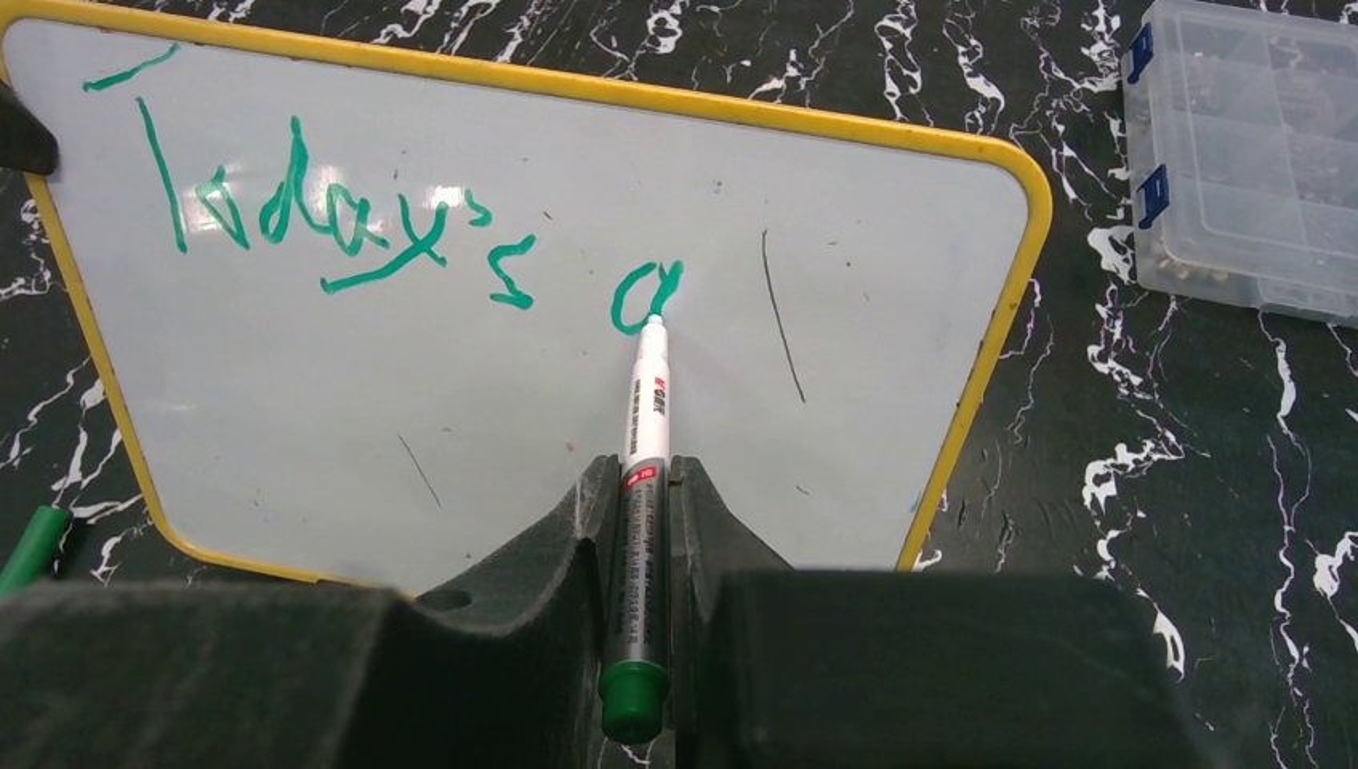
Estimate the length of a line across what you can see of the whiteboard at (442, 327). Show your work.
Real size ≈ 29.1 cm
Opposite edges: (62, 271), (975, 406)
Apparent size = √((975 − 62)² + (406 − 271)²) = 923 px
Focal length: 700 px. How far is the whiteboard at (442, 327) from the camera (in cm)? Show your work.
Depth = focal length × real size ÷ apparent size = 700 × 29.1 ÷ 923 = 22.1 cm
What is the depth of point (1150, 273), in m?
0.378
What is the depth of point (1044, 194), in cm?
17.4
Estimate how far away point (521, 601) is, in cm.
7.2
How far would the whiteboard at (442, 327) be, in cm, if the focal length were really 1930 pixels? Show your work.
Depth = focal length × real size ÷ apparent size = 1930 × 29.1 ÷ 923 = 60.8 cm
